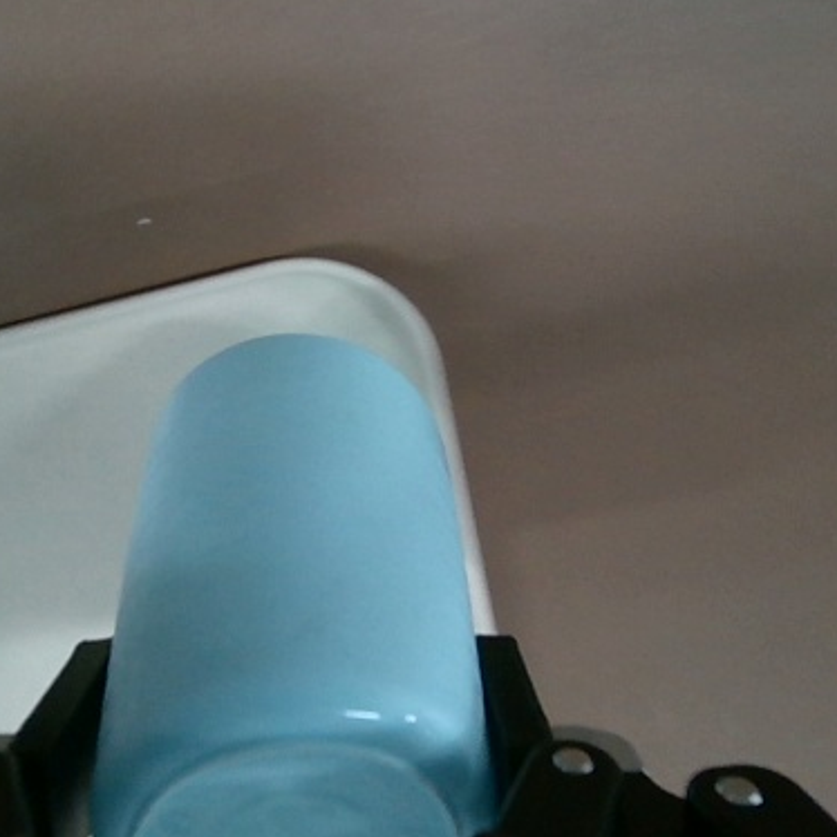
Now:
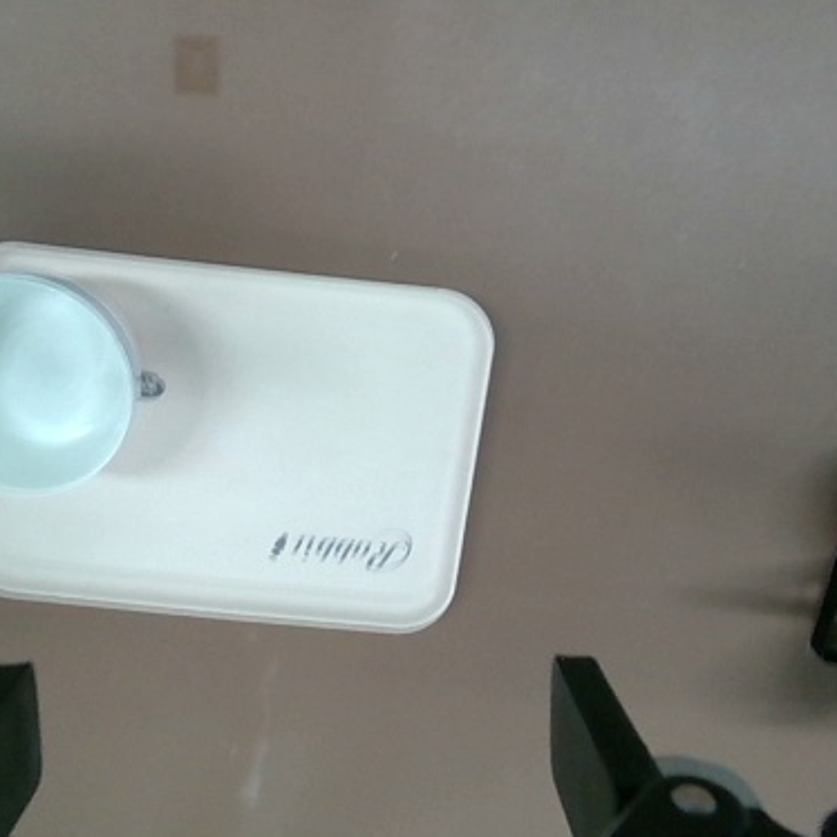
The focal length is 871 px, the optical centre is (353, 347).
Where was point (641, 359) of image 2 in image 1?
[762, 252]
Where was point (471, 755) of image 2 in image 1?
out of view
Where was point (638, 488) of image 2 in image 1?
[824, 498]
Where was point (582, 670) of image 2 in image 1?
on the gripper
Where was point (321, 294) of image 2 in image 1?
[35, 362]
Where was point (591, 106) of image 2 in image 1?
out of view
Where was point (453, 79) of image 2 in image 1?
out of view
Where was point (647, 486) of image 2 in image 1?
out of view
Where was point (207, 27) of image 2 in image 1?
out of view
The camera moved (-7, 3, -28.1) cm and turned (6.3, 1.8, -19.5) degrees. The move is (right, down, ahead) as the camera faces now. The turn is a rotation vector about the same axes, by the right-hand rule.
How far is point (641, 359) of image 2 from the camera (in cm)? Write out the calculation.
Same point in image 1: (762, 252)
Lens distortion: small
Without the rotation = (762, 252) rotated by (-6.3, -1.8, 19.5) degrees = (723, 482)
Disparity in y = 482 - 359 = 123 px
Pixels from centre = 482 - 347 = 135 px
Depth = (focal length · move down - pixels from centre · move ahead) / disparity = (871 · 3 - 135 · (-28.1)) / 123 = (2613 - (-3793.5)) / 123 = 6406.5 / 123 = 52.1 cm
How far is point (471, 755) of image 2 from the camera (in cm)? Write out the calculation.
Same point in image 1: out of view, so can't triangulate
Depth by eye ≈ 58.7 cm
